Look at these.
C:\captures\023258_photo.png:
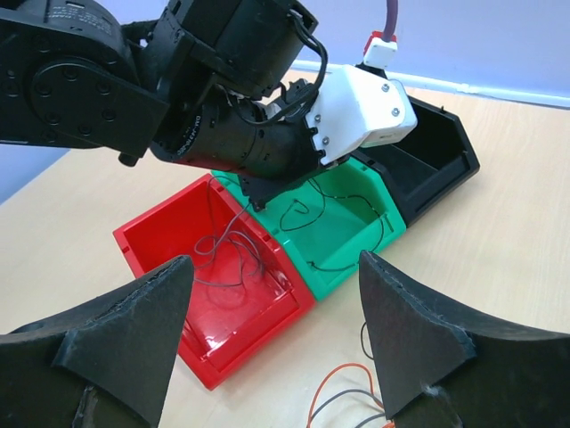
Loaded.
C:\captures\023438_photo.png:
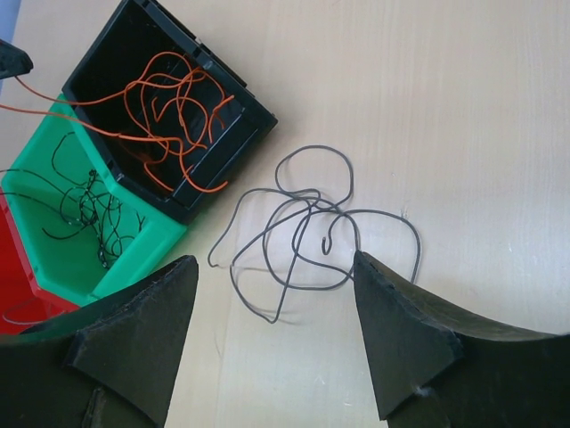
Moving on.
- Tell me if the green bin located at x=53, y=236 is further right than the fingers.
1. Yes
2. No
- 2
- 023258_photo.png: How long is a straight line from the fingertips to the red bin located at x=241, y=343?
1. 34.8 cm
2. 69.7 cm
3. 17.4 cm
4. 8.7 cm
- 3
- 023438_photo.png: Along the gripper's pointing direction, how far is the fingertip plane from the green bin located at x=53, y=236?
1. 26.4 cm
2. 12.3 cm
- 2
